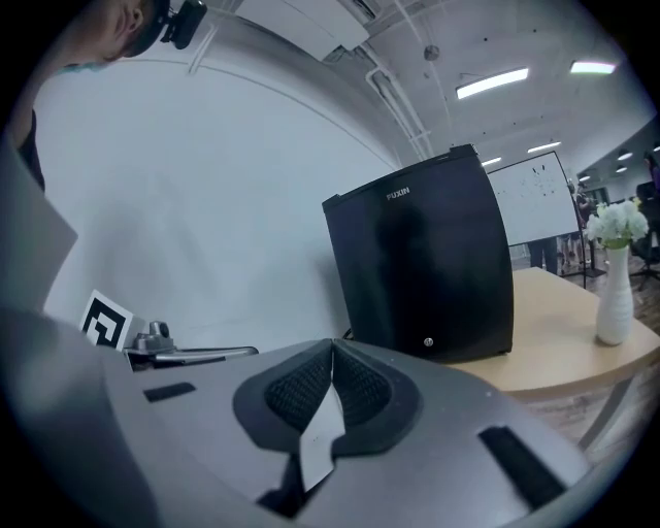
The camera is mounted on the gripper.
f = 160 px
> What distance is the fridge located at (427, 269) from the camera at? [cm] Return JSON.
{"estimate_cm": 31.4}
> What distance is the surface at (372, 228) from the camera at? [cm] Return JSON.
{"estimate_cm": 36.7}
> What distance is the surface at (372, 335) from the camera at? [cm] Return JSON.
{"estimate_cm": 40.4}
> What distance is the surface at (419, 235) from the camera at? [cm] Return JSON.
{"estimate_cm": 31.4}
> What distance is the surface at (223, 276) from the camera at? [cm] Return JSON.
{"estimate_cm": 39.0}
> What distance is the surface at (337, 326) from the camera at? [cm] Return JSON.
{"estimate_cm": 65.8}
